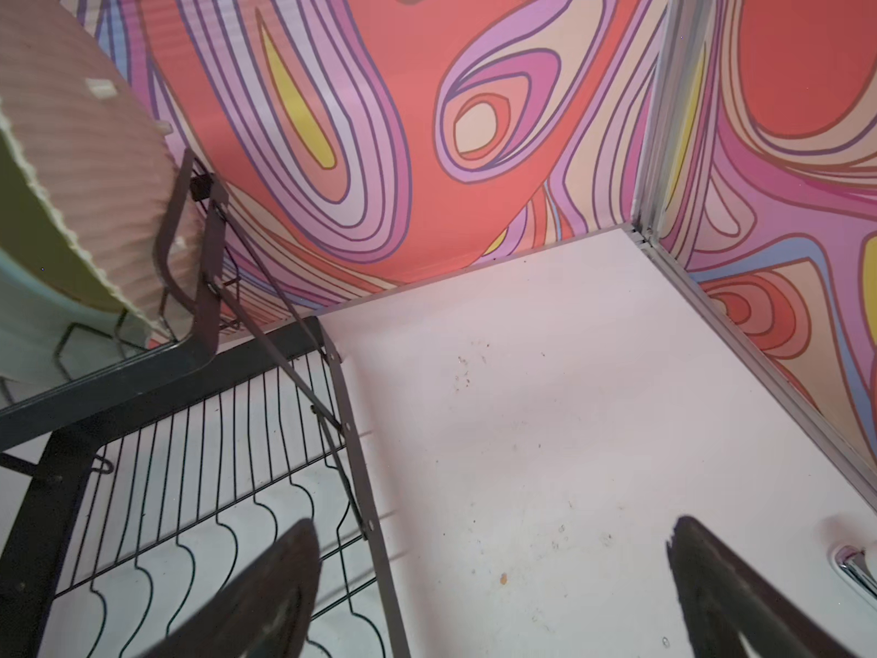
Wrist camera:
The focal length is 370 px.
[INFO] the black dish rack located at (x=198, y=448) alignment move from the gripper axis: left: 12.3 inches / down: 7.9 inches
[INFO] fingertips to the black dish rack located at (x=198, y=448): 17.5 inches
